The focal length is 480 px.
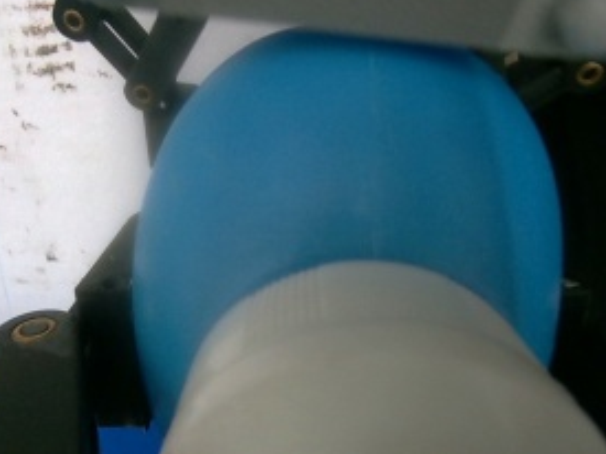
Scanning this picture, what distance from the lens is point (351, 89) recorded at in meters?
0.082

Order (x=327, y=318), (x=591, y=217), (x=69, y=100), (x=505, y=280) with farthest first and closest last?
(x=591, y=217) > (x=69, y=100) > (x=505, y=280) > (x=327, y=318)

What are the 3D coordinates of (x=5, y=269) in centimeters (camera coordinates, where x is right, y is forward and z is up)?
(-21.0, 32.1, -3.0)

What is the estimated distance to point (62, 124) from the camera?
28.2cm

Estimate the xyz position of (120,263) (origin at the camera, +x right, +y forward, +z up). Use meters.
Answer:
(-0.038, 0.096, -0.007)

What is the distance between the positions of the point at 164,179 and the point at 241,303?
0.030 metres

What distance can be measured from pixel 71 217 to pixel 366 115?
0.278 m

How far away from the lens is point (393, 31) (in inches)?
3.31

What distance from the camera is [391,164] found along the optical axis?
7.9cm

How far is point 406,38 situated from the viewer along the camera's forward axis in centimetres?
8.5

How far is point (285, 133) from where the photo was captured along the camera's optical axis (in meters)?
0.080

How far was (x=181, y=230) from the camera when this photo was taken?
8.2cm

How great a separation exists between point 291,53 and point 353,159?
0.92 inches

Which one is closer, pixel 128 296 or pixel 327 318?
pixel 327 318

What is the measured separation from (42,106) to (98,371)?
24.5 cm

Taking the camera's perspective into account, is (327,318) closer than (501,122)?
Yes

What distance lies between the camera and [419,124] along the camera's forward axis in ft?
0.266

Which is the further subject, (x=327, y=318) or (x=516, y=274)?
(x=516, y=274)

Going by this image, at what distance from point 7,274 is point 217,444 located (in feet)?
1.104

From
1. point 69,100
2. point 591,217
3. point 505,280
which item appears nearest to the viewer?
point 505,280

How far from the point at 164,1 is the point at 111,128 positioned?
21.0 cm

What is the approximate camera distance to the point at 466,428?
0.165 feet

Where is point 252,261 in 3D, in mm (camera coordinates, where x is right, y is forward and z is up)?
(-8, 77, -6)
